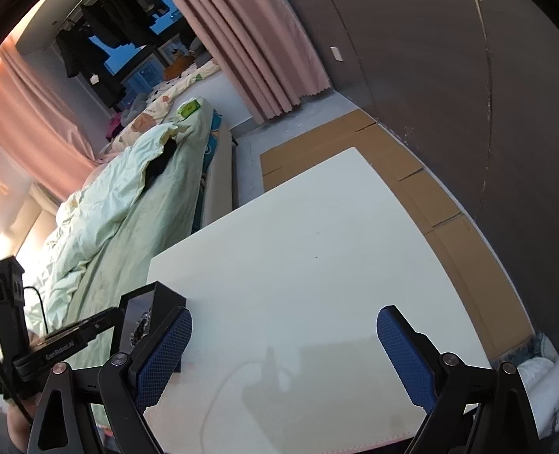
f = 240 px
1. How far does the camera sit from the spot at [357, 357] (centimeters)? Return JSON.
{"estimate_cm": 18.0}
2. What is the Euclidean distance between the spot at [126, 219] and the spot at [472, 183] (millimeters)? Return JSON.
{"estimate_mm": 1082}
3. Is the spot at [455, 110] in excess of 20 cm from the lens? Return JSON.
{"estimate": true}
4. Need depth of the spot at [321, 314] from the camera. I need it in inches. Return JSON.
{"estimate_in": 8.8}
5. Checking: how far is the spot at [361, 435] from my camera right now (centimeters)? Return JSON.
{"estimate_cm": 13.1}
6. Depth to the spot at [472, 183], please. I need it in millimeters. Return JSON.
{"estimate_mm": 524}
